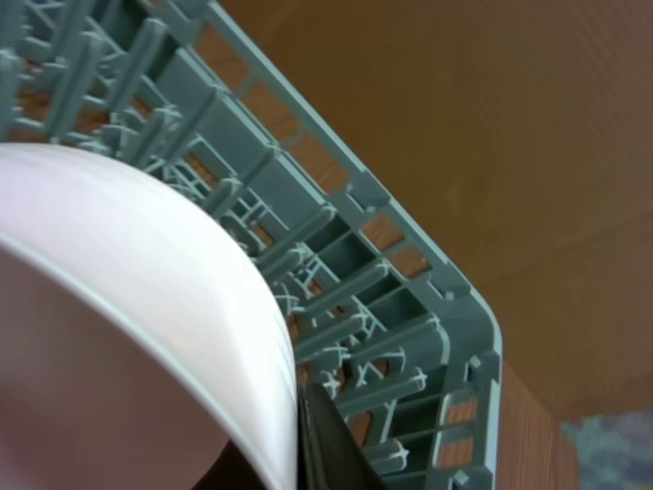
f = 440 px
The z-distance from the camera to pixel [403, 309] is 14.4 in.
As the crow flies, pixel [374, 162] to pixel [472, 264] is 6.2 in.
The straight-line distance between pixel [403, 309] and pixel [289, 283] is 3.9 in.
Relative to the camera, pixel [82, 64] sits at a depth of 9.0 in.
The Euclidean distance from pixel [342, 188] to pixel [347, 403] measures 5.9 in.
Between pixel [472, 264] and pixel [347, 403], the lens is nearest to pixel [347, 403].
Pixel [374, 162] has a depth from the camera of 19.5 in.
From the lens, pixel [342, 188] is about 13.0 in away.
